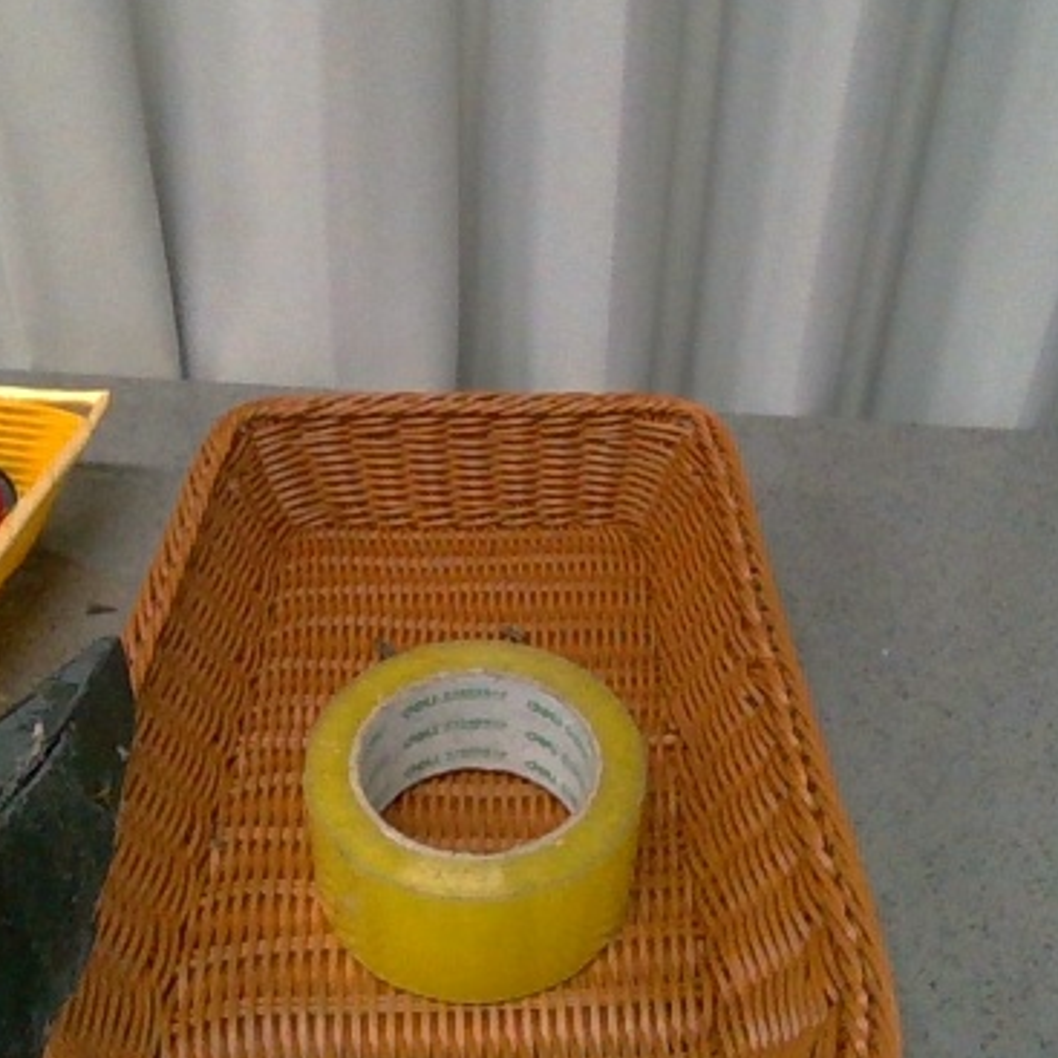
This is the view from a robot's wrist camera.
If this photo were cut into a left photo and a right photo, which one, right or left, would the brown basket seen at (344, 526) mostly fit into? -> left
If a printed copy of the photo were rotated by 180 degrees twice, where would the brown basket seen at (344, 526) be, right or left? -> left
